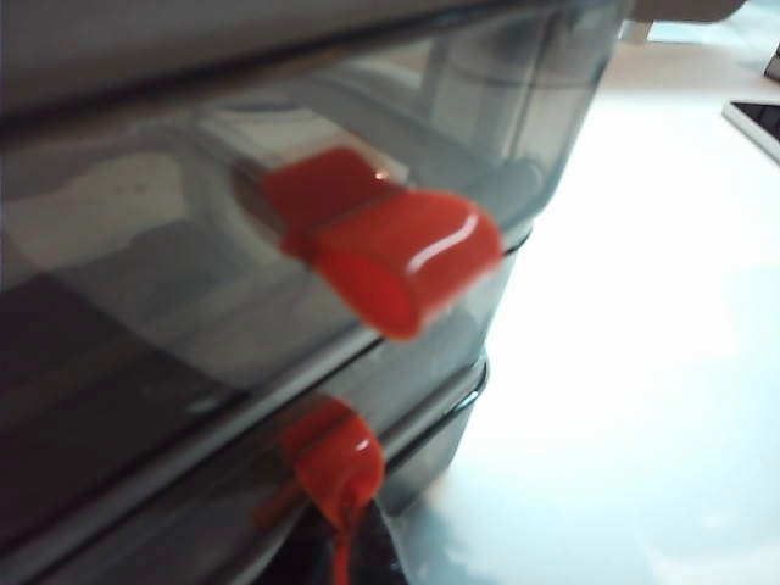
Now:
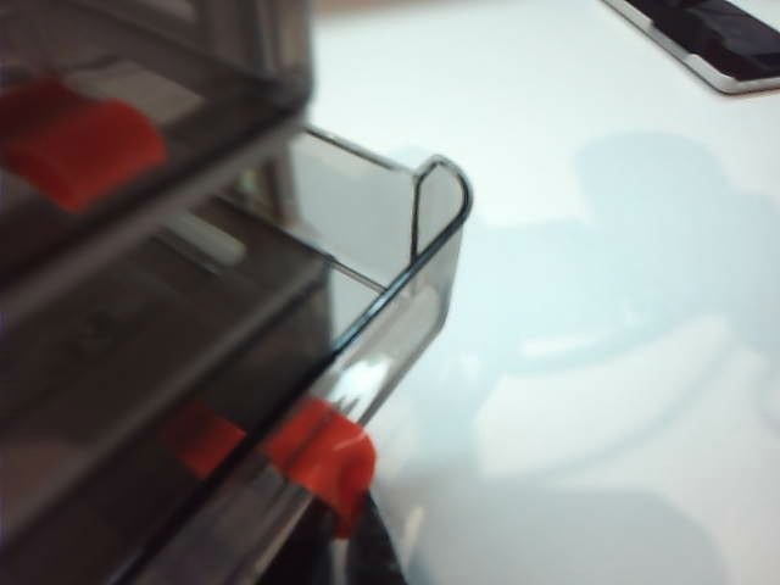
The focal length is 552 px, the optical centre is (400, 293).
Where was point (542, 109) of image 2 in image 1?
[684, 212]
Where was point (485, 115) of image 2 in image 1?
[623, 209]
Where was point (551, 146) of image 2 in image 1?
[698, 255]
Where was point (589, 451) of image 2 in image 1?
out of view
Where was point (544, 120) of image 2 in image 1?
[687, 224]
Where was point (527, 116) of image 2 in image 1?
[668, 217]
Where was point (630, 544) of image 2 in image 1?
out of view
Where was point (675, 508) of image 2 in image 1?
out of view
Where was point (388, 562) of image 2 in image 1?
on the gripper
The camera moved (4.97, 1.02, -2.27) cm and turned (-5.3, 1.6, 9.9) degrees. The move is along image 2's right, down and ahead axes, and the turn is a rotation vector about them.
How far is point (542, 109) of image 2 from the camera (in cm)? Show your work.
Same point in image 1: (684, 212)
Lens distortion: small
Corrected for the turn = (684, 212) rotated by (5.3, -1.6, -9.9) degrees = (648, 114)
Parallax in x = 648 − 542 = 106 px
Pixels from centre = 648 − 400 = 248 px
Depth = (focal length × move right − pixels from centre × move ahead) / parallax = (552 × 4.97 − 248 × (-2.27)) / 106 = (2743.44 − (-562.96)) / 106 = 3306.4 / 106 = 31.2 cm
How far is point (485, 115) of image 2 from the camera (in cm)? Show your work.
Same point in image 1: (623, 209)
Lens distortion: small
Corrected for the turn = (623, 209) rotated by (5.3, -1.6, -9.9) degrees = (588, 121)
Parallax in x = 588 − 485 = 103 px
Pixels from centre = 588 − 400 = 188 px
Depth = (focal length × move right − pixels from centre × move ahead) / parallax = (552 × 4.97 − 188 × (-2.27)) / 103 = (2743.44 − (-426.76)) / 103 = 3170.2 / 103 = 30.8 cm
